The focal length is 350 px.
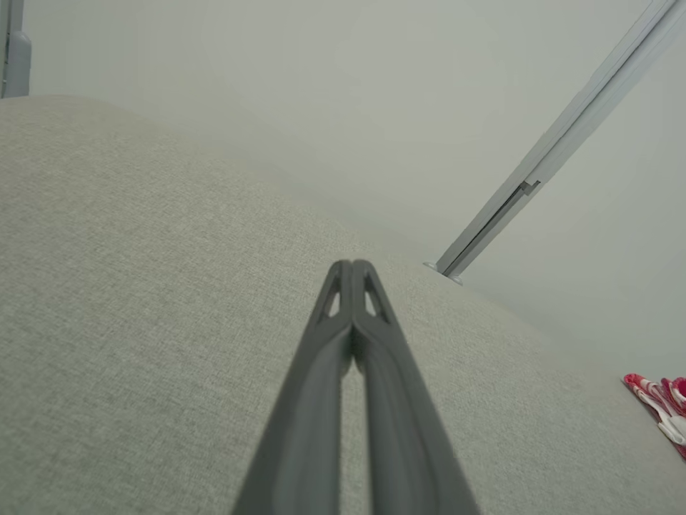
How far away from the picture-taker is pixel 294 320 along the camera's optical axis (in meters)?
0.27

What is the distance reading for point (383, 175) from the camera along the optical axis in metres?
0.71

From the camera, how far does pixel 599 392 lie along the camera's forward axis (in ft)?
1.39

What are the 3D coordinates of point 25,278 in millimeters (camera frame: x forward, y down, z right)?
(202, 12, -180)

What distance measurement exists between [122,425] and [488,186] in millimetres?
682

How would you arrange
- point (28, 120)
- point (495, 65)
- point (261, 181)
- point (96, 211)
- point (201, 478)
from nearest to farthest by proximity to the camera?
point (201, 478), point (96, 211), point (28, 120), point (261, 181), point (495, 65)

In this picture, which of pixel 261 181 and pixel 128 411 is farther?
pixel 261 181

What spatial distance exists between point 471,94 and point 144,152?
0.53 meters

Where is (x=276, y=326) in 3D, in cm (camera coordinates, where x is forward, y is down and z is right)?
(25.7, 4.9, -4.8)

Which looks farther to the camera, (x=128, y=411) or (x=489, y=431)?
(x=489, y=431)

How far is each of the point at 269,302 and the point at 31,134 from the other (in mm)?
262

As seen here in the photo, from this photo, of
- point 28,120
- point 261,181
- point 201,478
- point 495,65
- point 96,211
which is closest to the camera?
point 201,478

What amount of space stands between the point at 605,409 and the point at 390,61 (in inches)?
23.80

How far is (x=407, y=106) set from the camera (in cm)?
63.3

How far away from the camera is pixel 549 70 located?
56.4 cm

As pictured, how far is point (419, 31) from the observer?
0.57m

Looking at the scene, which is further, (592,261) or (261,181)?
(592,261)

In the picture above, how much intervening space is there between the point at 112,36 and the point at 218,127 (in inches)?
9.88

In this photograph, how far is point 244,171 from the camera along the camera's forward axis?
457 mm

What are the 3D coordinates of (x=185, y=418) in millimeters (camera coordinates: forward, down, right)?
(185, 82, -81)

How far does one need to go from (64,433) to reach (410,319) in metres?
0.26

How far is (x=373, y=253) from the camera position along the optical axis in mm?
417

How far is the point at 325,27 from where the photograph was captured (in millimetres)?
591
